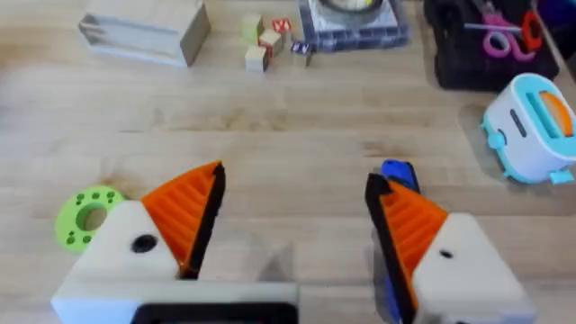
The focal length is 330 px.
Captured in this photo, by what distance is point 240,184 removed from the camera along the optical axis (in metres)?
0.462

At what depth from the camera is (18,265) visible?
1.333 ft

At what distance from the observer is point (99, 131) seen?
49.7cm

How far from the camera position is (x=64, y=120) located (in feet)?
1.659

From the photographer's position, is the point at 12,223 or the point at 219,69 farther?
the point at 219,69

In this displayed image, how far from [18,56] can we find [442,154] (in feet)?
2.357

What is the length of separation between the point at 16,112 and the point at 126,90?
165mm

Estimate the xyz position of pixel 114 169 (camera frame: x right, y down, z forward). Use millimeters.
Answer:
(-252, 18, 468)

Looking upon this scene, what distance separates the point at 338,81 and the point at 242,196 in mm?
254

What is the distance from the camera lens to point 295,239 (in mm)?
428

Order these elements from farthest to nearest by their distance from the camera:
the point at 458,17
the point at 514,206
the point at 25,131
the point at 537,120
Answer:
the point at 458,17
the point at 25,131
the point at 514,206
the point at 537,120

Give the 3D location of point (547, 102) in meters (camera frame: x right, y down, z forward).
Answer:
(0.328, -0.070, 0.422)

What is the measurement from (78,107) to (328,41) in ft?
1.363

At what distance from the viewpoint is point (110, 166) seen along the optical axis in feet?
1.543

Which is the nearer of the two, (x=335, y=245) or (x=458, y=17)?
(x=335, y=245)

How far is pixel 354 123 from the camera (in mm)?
513

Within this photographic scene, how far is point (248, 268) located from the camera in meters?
0.411

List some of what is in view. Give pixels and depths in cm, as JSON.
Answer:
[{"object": "small toy toaster", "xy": [531, 126], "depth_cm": 40.8}]
